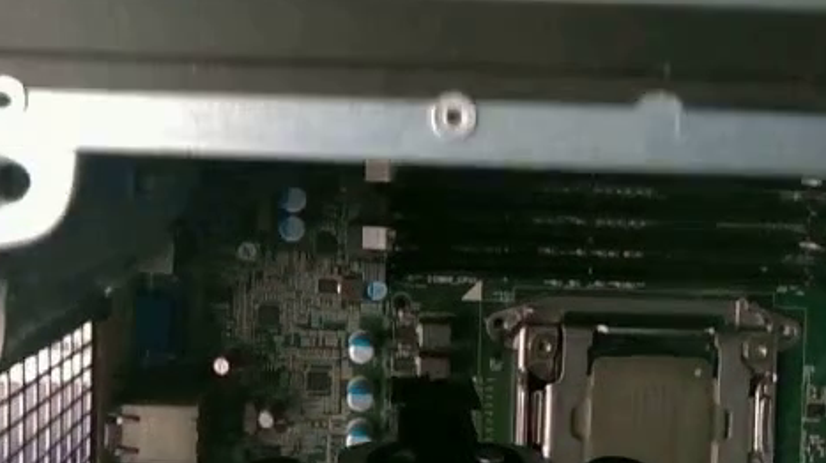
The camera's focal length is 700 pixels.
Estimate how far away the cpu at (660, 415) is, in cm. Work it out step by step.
Physical size ~ 4.3 cm
Edges: (581, 407), (713, 421)
Size in the image = sqrt((713 - 581)**2 + (421 - 407)**2) = 133 px
Depth = focal length * physical size / size in the image = 700 * 4.3 / 133 = 22.6 cm
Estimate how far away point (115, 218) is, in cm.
14.0
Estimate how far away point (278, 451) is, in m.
0.228
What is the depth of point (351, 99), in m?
0.079
